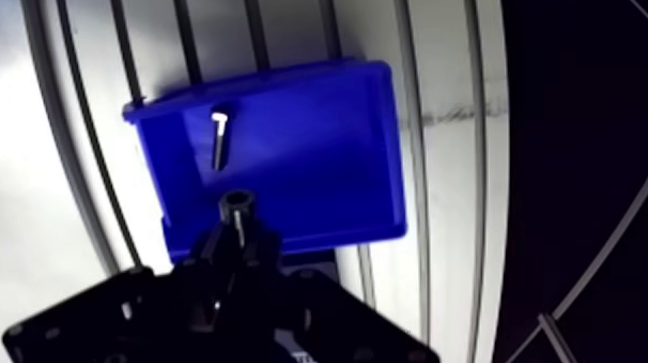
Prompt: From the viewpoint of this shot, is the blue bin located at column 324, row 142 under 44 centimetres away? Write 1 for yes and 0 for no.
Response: 1

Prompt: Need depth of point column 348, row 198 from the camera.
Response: Maybe 28 centimetres.

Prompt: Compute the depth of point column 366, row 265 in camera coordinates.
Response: Approximately 34 centimetres.

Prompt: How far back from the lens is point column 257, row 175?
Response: I'd say 30 centimetres.

